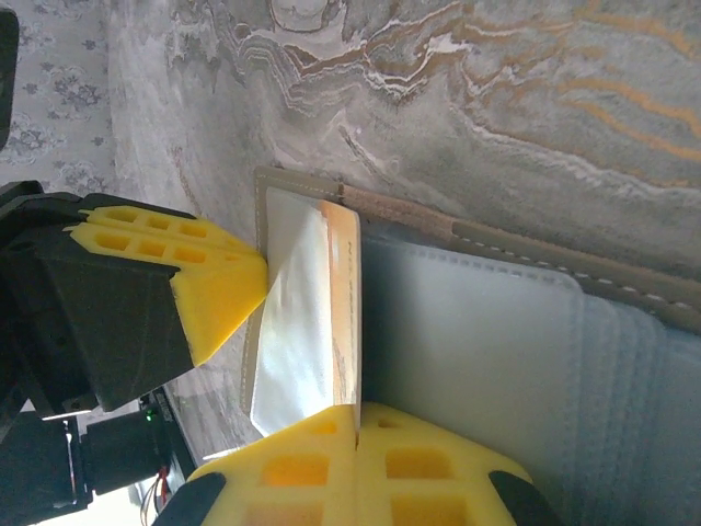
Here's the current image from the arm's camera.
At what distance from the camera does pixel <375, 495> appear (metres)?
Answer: 0.058m
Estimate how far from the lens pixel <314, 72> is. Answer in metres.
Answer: 0.125m
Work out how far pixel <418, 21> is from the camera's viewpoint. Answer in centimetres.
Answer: 8.9cm
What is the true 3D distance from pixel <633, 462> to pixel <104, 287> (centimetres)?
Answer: 13.0cm
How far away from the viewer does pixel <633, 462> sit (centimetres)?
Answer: 6.1cm
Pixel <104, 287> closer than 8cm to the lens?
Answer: Nope
